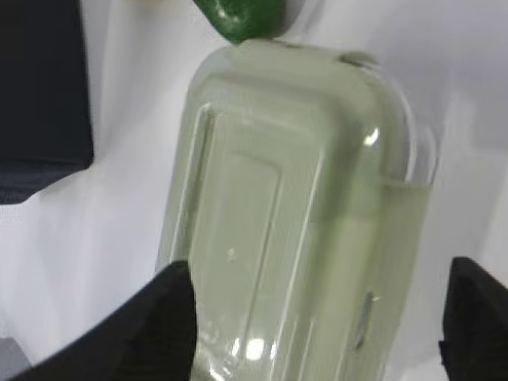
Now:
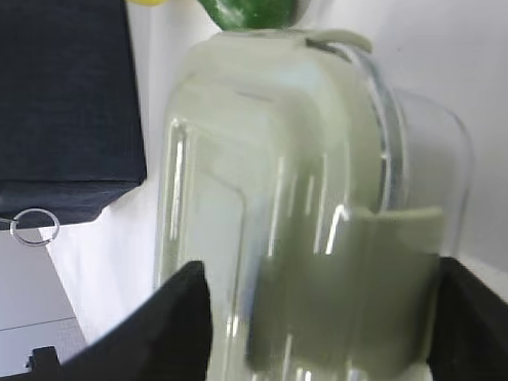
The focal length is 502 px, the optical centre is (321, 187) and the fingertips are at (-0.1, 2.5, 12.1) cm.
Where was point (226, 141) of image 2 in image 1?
[262, 126]
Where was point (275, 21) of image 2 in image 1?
[270, 31]
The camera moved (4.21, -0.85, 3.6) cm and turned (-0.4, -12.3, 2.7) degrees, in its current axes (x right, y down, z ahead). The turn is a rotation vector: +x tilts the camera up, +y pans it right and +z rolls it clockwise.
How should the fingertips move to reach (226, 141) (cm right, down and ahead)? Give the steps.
Match in image 1: (262, 126)
Lens distortion: small
Without the rotation = (262, 126) rotated by (0.4, 12.3, -2.7) degrees = (367, 123)
Shift in x = 367 - 226 = 141 px
Pixels from centre = 367 - 321 = 46 px
Depth = (focal length * move right - pixels from centre * move ahead) / shift = (502 * 4.21 - 46 * 3.6) / 141 = (2113.42 - 165.6) / 141 = 1947.82 / 141 = 13.8 cm
Right of the camera = (x - centre x) * depth / focal length = (226 - 321) * 13.8 / 502 = -2.6 cm
Down from the camera = (y - centre y) * depth / focal length = (141 - 187) * 13.8 / 502 = -1.3 cm
From the fingertips = (right, down, depth) - fingertips = (-2.6, -1.3, 13.8) - (-0.1, 2.5, 12.1) = (-2.5, -3.8, 1.7) cm
Is that point where the fingertips would close? no
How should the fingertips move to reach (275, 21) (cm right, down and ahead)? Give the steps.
Match in image 1: (270, 31)
Lens distortion: small
Without the rotation = (270, 31) rotated by (0.4, 12.3, -2.7) degrees = (371, 27)
Shift in x = 371 - 275 = 96 px
Pixels from centre = 371 - 321 = 50 px
Depth = (focal length * move right - pixels from centre * move ahead) / shift = (502 * 4.21 - 50 * 3.6) / 96 = (2113.42 - 180) / 96 = 1933.42 / 96 = 20.1 cm
Right of the camera = (x - centre x) * depth / focal length = (275 - 321) * 20.1 / 502 = -1.8 cm
Down from the camera = (y - centre y) * depth / focal length = (21 - 187) * 20.1 / 502 = -6.6 cm
From the fingertips = (right, down, depth) - fingertips = (-1.8, -6.6, 20.1) - (-0.1, 2.5, 12.1) = (-1.7, -9.1, 8.0) cm
Is that point where the fingertips would close? no
